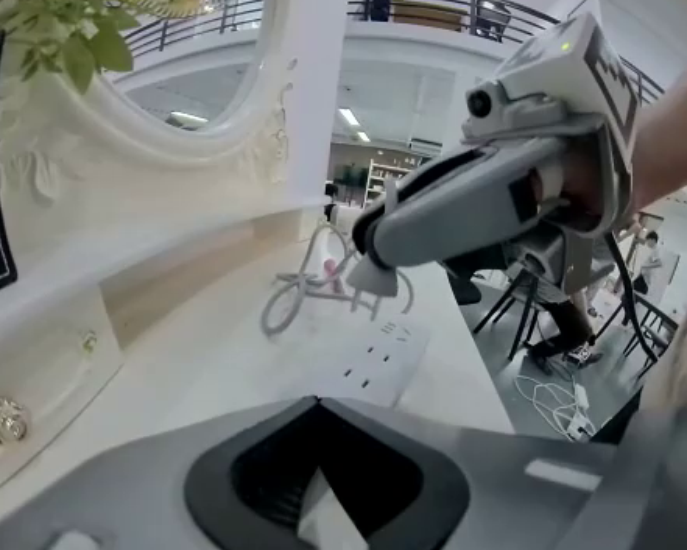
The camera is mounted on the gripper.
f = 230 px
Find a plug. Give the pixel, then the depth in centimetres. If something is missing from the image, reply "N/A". x=376, y=279, 11.8 centimeters
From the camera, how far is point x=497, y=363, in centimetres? Somewhere near 178.0 centimeters.
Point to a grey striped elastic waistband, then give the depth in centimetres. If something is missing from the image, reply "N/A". N/A
